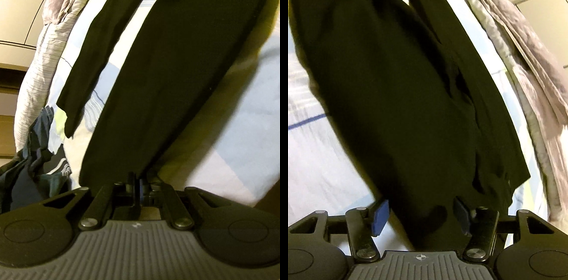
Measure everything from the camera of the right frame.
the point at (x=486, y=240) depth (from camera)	6.3 cm.
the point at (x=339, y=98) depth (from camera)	12.3 cm.
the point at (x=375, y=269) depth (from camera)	4.5 cm.
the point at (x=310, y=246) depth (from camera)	4.9 cm.
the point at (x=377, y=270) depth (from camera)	4.5 cm.
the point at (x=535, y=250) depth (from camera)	5.1 cm.
